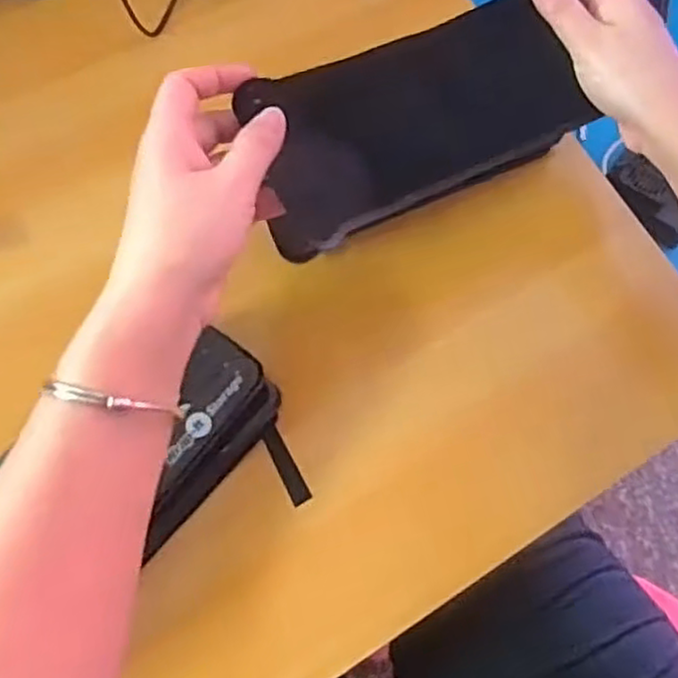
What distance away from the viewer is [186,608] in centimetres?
45.2

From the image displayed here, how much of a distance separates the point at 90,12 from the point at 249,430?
347 millimetres

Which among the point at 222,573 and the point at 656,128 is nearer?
the point at 656,128

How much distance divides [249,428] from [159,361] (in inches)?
5.55

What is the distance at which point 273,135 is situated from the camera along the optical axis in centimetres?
32.1

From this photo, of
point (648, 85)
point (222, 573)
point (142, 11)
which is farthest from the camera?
point (142, 11)

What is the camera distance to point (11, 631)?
10.38 inches

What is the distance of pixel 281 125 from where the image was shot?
32.7 centimetres

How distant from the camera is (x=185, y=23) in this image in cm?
51.1

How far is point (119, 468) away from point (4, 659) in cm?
6.6

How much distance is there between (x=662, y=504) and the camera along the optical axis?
2.953 ft

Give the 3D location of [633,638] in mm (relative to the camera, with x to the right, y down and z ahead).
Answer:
(206, 202, 474)

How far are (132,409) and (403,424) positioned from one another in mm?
243

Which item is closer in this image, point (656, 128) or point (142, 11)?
point (656, 128)

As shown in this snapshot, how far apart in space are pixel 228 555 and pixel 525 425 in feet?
0.69

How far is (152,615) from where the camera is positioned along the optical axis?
44.7 centimetres

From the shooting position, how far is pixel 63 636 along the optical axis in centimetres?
27.6

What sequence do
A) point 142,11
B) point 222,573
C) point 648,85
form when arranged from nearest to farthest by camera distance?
point 648,85 < point 222,573 < point 142,11

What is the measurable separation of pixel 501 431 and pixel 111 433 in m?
0.29

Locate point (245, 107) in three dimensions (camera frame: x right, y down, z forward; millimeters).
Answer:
(-45, -120, 345)

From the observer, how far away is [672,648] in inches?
18.75

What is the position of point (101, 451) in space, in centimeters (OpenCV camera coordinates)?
(-8.5, 3.9, 28.3)
